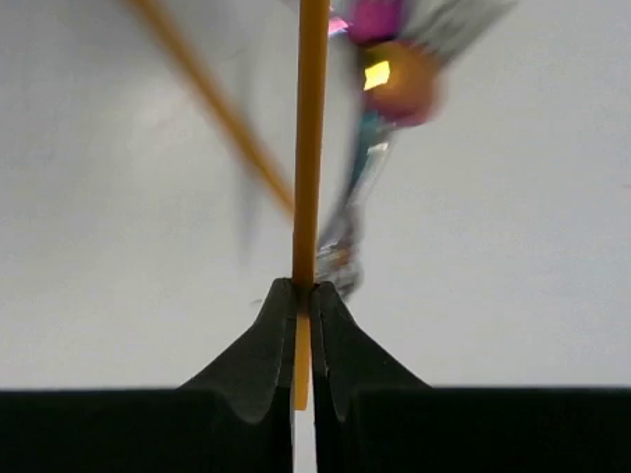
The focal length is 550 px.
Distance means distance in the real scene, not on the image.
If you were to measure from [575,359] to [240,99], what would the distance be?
0.303 m

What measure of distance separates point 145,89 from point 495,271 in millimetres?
212

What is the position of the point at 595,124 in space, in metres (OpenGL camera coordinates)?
(0.140, 0.056, -0.271)

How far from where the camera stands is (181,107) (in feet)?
0.701

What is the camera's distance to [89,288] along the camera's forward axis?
0.819ft

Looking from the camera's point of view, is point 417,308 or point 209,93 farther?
point 417,308

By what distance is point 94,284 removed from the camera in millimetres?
249

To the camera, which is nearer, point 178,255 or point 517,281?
point 178,255

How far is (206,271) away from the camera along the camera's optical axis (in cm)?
26.1

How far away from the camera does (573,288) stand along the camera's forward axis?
0.339 metres

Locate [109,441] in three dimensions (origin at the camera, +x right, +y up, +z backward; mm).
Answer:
(-12, -12, -33)

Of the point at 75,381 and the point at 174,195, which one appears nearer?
the point at 174,195

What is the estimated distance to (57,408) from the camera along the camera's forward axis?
3.4cm

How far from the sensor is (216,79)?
21.1 cm

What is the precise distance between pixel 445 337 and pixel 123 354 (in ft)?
0.602

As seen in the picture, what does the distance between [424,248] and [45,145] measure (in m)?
0.184

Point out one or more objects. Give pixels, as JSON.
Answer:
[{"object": "thin orange handle", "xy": [314, 85]}]

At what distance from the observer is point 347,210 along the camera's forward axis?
262 mm
